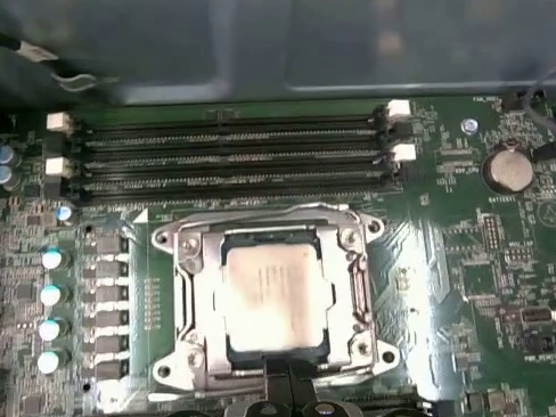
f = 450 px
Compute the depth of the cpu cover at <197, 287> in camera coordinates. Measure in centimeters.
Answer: roughly 18.9 cm
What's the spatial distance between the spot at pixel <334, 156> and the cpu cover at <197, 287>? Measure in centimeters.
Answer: roughly 8.5 cm
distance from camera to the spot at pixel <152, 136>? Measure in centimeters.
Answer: roughly 20.4 cm
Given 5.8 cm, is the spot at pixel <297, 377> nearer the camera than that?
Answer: no
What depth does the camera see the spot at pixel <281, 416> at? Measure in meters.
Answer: roughly 0.108 m
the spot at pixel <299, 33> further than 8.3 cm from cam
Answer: yes
